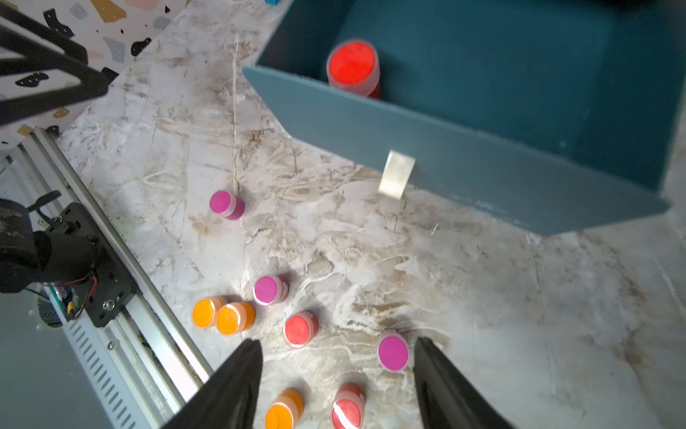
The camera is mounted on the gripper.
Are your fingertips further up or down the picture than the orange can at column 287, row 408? The fingertips are further up in the picture.
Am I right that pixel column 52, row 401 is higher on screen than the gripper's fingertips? No.
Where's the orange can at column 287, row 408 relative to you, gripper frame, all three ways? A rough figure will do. The displacement from the fingertips to the orange can at column 287, row 408 in the end-effector frame is 0.05m to the left, 0.19m down and 0.08m forward.
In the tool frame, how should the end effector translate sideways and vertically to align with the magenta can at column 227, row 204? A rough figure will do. The sideways and vertical offset from the gripper's axis to the magenta can at column 227, row 204 is 0.15m to the left and 0.04m down.
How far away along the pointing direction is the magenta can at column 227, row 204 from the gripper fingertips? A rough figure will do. The approach-axis offset between the TCP and the magenta can at column 227, row 204 is 0.23m.
